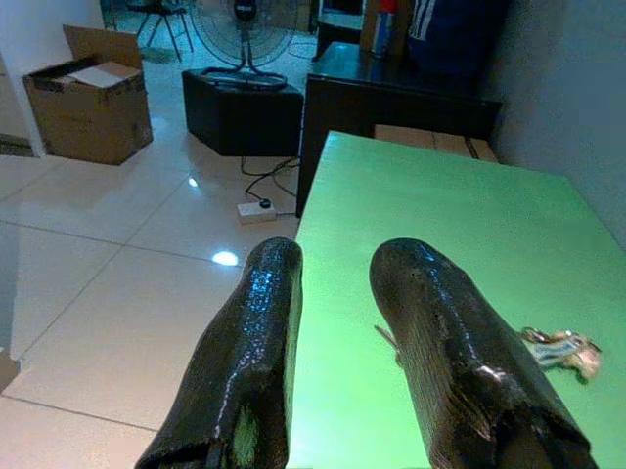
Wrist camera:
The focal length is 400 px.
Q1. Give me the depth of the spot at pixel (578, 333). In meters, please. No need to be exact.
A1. 0.41m.

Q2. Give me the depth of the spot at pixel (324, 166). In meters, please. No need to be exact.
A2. 0.62m.

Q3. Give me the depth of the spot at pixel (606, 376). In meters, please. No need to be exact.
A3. 0.37m.

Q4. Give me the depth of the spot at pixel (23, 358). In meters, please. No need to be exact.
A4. 0.90m.

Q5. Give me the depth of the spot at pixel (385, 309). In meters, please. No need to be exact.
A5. 0.10m.

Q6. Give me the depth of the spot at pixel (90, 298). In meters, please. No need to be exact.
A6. 1.03m.

